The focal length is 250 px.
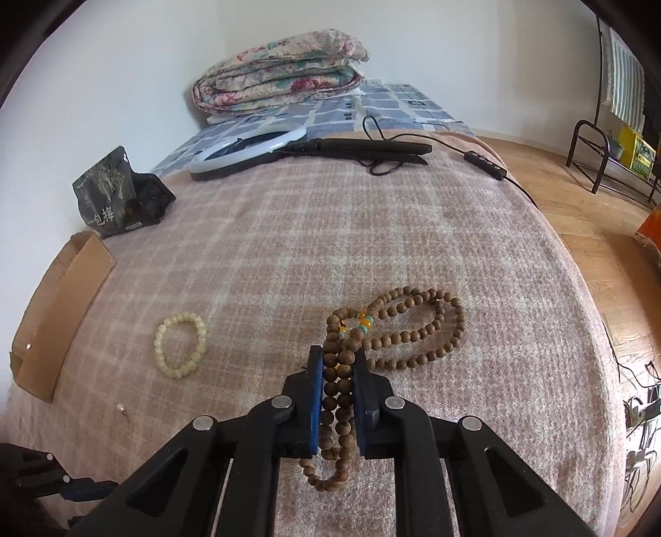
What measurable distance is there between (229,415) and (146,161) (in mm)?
944

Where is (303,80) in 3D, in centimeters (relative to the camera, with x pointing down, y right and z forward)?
(-81.0, -11.4, 74.8)

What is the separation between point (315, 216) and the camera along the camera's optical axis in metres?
0.254

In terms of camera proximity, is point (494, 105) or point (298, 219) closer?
point (298, 219)

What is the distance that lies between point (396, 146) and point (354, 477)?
35.9cm

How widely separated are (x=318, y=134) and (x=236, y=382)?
50.2cm

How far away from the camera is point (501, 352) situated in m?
0.136

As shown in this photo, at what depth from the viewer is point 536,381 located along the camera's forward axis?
0.387ft

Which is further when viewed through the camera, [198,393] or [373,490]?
[198,393]

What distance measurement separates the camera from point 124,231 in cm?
33.5

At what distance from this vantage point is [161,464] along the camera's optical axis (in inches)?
1.72

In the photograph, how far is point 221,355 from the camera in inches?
6.58

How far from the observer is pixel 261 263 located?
0.720ft

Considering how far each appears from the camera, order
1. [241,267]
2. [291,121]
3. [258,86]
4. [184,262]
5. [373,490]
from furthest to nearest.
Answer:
[258,86], [291,121], [184,262], [241,267], [373,490]

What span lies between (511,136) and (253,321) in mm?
1830

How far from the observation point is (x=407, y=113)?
0.556 m

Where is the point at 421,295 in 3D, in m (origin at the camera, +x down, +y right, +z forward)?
(0.006, 0.061, 0.166)

